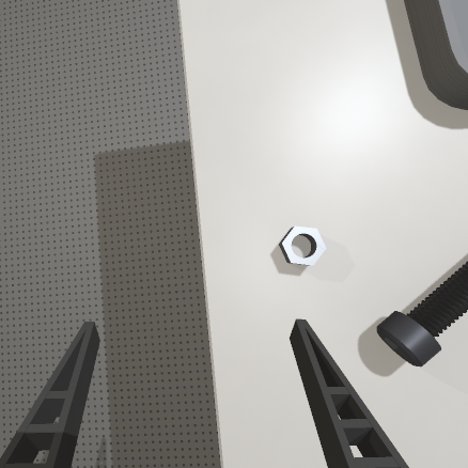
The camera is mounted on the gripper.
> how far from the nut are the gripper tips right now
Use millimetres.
128
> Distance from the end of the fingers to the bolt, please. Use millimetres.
174
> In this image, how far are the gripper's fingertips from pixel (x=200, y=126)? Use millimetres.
170
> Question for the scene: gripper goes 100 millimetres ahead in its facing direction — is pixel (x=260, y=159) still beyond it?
yes
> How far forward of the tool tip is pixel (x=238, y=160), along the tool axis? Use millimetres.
145
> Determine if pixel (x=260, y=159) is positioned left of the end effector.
no
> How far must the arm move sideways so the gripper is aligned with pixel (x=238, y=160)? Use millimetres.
right 38
